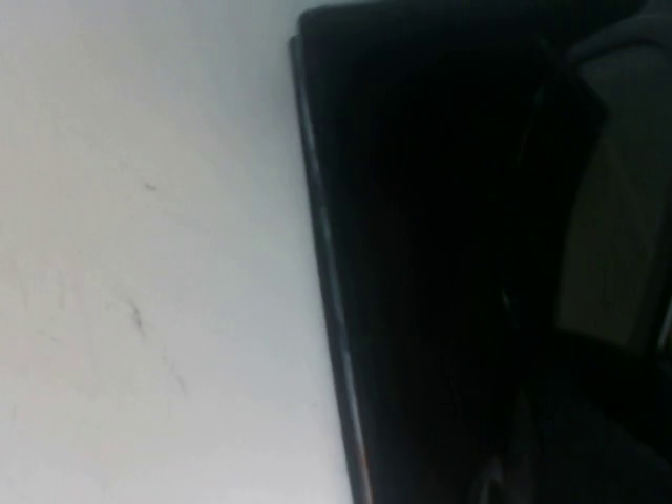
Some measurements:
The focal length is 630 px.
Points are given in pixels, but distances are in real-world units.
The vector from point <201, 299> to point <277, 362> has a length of 2.7 centimetres.
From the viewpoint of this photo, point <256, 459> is 17.9 centimetres away.
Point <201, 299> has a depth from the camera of 17.1 centimetres.
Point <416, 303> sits 16.5 centimetres from the camera.
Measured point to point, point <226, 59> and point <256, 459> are 11.0 centimetres apart.
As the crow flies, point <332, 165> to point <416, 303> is 4.2 centimetres.
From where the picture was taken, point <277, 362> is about 17.5 centimetres away.
